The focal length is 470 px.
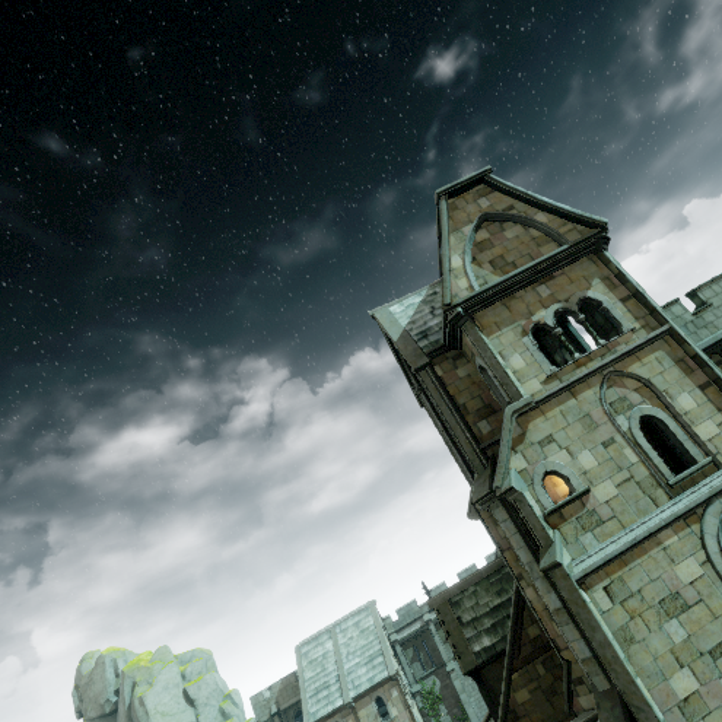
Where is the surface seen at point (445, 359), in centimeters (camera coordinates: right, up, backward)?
(340, 10, -1802)

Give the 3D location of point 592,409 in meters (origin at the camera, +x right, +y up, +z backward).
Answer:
(7.23, -1.46, -13.87)

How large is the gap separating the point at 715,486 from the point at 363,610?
4225 cm

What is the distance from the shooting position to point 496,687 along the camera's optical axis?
20468 millimetres

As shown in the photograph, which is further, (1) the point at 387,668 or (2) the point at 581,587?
(1) the point at 387,668

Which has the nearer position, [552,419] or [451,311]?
[552,419]

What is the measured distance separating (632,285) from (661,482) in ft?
21.5

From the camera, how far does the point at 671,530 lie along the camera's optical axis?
39.4 feet

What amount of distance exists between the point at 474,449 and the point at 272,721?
44.5m

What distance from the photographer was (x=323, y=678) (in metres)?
43.9

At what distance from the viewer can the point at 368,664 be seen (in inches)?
1696

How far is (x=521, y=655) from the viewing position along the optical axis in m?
20.1

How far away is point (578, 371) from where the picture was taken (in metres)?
14.4

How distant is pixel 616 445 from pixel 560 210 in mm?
8510

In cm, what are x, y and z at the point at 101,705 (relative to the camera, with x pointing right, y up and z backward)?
(-2454, -3294, -4874)

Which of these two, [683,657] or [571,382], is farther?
[571,382]

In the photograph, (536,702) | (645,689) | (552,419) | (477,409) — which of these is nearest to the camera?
(645,689)

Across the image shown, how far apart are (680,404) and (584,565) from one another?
573 cm

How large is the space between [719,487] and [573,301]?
6.94m

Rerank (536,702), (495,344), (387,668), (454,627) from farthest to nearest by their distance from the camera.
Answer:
(387,668) > (454,627) > (536,702) > (495,344)

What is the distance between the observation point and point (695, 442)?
42.7 ft

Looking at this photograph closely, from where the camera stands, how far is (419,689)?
145ft

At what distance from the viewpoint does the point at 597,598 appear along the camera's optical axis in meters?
11.8
